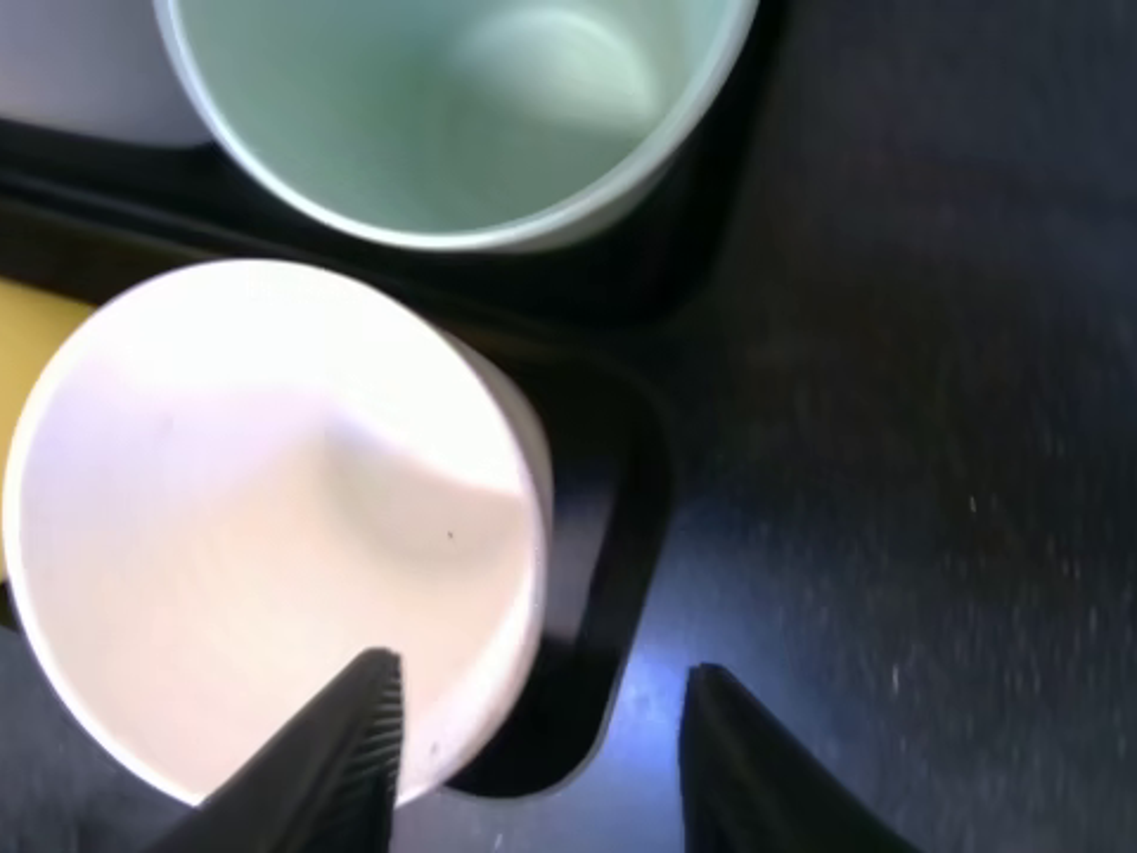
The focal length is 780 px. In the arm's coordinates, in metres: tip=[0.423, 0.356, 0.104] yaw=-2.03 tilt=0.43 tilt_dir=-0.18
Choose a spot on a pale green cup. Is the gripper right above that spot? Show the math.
Pale green cup: at (458, 107)
Going straight down, the gripper lands at: (599, 534)
Gap right in the image ~ -0.034 m
Gap up in the image ~ 0.099 m
Image right, in the arm's axes = (cos(yaw), sin(yaw)) = (cos(-2.03), sin(-2.03)) = (-0.443, -0.896)
Image up, in the arm's axes = (-sin(yaw), cos(yaw)) = (0.896, -0.443)
Move = gap right * image right + gap up * image up = -0.034 * (-0.443, -0.896) + 0.099 * (0.896, -0.443) = (0.104, -0.013) m
New position = tip + move = (0.423, 0.356) + (0.104, -0.013) = (0.527, 0.343) m
Distance to move = sqrt(0.104**2 + (-0.013)**2) = 0.105 m
Lined up (within 0.02 m)? 0.105 >= 0.02, so no
